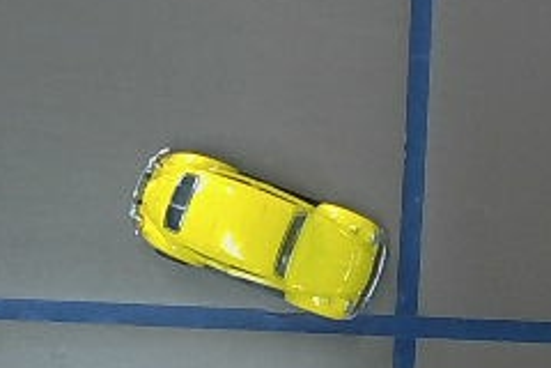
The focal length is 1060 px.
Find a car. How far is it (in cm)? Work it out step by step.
Pixel: (210, 217)
Edges: (136, 186), (378, 279)
Apparent span = √((378 - 136)² + (279 - 186)²) = 259 px
Actual span ≈ 11.5 cm
Distance from the camera = focal length × actual span / apparent span = 1060 × 11.5 / 259 = 47.1 cm
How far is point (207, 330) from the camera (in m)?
0.489
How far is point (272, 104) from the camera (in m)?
0.482
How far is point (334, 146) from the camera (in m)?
0.483
